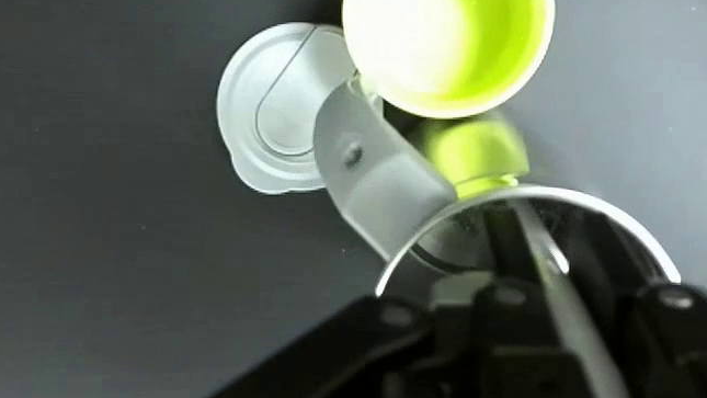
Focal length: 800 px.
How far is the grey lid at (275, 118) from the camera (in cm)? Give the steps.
Physical span ~ 9.1 cm
Opposite edges: (257, 190), (301, 22)
Apparent span = sqrt((301 - 257)**2 + (190 - 22)**2) = 174 px
Depth = focal length * physical span / apparent span = 800 * 9.1 / 174 = 41.8 cm
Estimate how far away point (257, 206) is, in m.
0.436
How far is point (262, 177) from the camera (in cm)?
42.4
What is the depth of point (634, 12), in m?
0.413
